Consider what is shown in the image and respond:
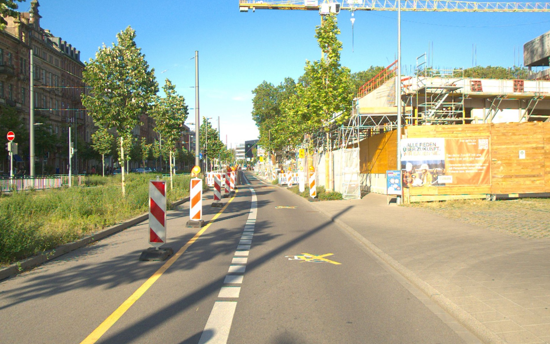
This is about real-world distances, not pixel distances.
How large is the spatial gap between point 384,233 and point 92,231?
6.34 meters

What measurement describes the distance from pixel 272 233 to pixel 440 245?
4.00 meters

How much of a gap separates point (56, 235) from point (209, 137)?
43.0 m

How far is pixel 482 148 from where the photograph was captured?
1825cm

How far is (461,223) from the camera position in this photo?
1204 cm

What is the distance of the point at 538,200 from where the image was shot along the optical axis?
55.1 ft

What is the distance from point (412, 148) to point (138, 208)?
10092 millimetres

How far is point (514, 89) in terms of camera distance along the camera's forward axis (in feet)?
121

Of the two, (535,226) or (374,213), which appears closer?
(535,226)

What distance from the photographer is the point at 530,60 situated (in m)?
60.1

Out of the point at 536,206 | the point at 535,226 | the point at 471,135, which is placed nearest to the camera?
the point at 535,226

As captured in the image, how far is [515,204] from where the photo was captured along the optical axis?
15.5m

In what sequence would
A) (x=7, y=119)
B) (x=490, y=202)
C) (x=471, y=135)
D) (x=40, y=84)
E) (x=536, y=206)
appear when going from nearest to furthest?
(x=536, y=206)
(x=490, y=202)
(x=471, y=135)
(x=7, y=119)
(x=40, y=84)

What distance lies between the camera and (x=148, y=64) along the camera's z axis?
709 inches

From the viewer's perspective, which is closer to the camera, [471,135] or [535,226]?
[535,226]

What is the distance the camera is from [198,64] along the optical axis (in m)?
37.3

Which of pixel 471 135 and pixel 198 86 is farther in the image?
pixel 198 86

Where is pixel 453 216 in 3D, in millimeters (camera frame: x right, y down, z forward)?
(4942, 1184, 13619)

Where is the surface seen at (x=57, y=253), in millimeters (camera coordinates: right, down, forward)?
(-3540, 1259, 8084)

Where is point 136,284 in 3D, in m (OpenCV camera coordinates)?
(-1.79, 1.38, 6.38)

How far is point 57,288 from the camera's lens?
625cm

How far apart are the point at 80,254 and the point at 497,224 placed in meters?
9.10

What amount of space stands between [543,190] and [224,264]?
1508cm
